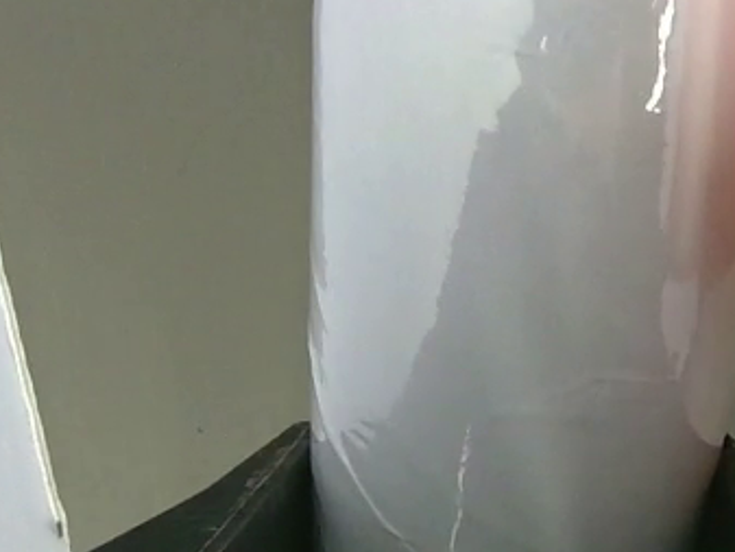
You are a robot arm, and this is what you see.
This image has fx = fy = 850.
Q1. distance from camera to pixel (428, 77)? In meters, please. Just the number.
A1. 0.088

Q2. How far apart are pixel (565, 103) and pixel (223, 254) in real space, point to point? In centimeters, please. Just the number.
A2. 11.7

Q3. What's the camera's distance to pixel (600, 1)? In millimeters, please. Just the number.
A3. 79

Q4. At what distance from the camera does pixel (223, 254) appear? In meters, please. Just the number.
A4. 0.189

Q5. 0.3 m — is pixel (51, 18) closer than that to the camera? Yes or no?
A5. yes

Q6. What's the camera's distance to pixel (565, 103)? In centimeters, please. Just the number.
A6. 8.3

